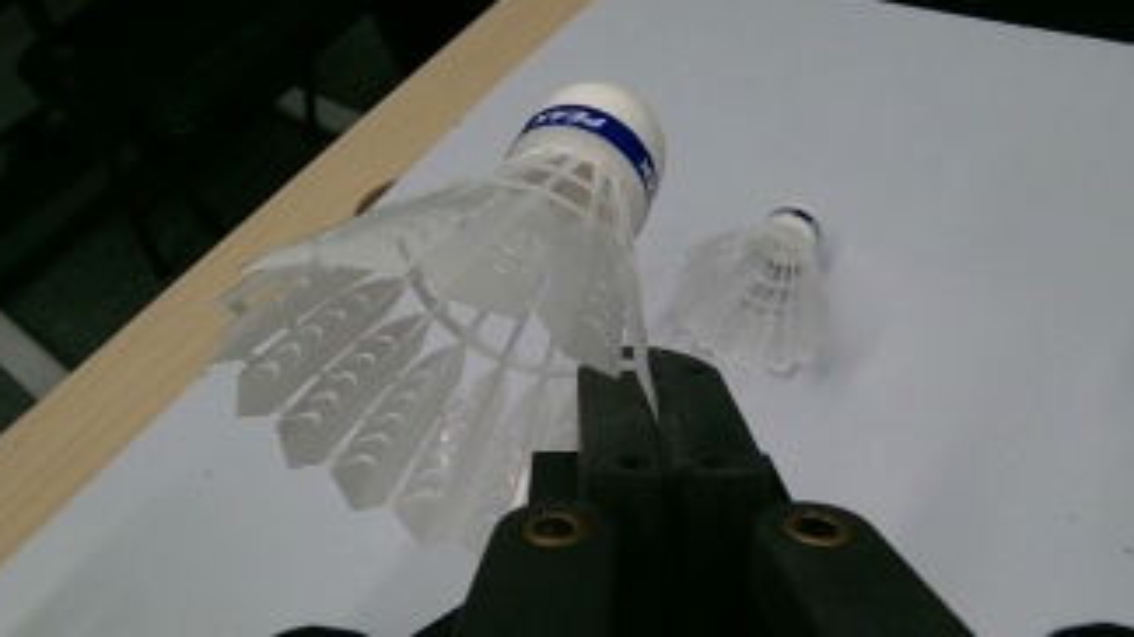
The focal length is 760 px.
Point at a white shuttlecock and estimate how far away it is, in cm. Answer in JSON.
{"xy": [747, 299], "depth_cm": 33.7}
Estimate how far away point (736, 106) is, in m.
0.413
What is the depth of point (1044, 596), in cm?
25.0
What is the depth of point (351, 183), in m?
0.468
